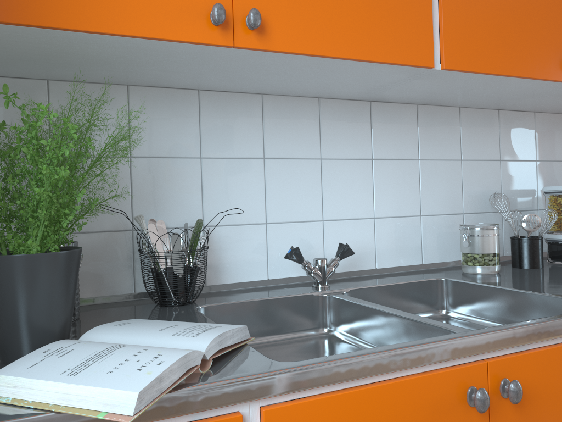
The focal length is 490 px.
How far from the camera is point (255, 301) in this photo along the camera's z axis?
119 cm

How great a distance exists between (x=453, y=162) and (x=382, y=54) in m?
0.70

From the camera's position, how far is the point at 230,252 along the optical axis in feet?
4.42

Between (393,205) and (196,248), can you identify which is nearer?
(196,248)

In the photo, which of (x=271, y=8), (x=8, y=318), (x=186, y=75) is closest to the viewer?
(x=8, y=318)

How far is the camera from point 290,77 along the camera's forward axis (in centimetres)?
123

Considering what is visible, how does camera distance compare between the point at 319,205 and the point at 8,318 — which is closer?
the point at 8,318

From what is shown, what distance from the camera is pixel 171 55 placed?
1.02 meters

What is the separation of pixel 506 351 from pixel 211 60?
2.68ft

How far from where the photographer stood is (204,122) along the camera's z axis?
1325 millimetres

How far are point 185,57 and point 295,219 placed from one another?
0.59 m

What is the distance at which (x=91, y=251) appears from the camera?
1.20 metres

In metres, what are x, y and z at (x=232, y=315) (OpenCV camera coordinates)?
(-0.08, 0.26, 1.17)

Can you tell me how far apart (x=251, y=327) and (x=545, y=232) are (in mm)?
1012

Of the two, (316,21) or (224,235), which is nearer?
(316,21)

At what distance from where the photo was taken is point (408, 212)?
160cm

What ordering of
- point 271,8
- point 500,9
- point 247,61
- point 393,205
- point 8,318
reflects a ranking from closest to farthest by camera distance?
point 8,318 < point 271,8 < point 247,61 < point 500,9 < point 393,205

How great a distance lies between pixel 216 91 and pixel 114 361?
885mm

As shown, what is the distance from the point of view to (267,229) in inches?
54.9

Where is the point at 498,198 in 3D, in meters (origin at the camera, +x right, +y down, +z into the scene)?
(0.84, -0.03, 1.76)

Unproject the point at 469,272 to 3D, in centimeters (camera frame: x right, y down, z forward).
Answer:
(62, 20, 148)

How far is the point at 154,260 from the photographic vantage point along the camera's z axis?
1100 mm

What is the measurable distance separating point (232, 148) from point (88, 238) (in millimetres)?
448
